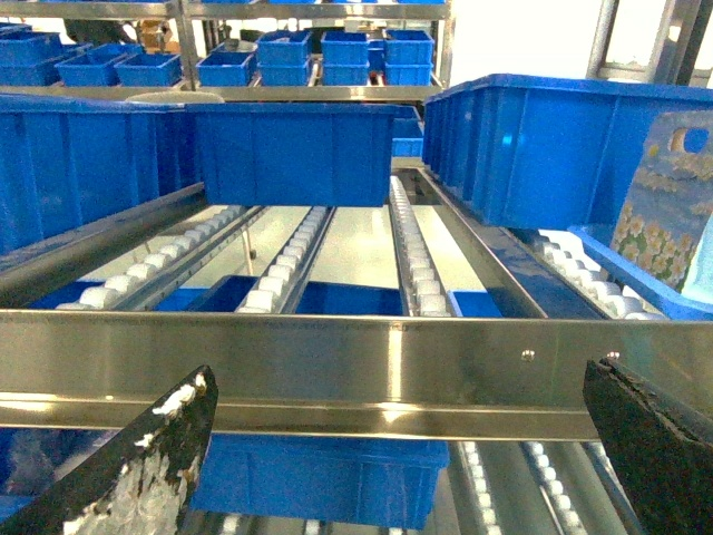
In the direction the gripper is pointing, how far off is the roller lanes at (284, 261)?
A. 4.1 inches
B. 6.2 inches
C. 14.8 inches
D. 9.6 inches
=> C. 14.8 inches
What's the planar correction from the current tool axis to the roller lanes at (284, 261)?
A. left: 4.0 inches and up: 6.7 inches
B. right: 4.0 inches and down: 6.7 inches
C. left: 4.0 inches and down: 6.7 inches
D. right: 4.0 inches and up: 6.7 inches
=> C. left: 4.0 inches and down: 6.7 inches
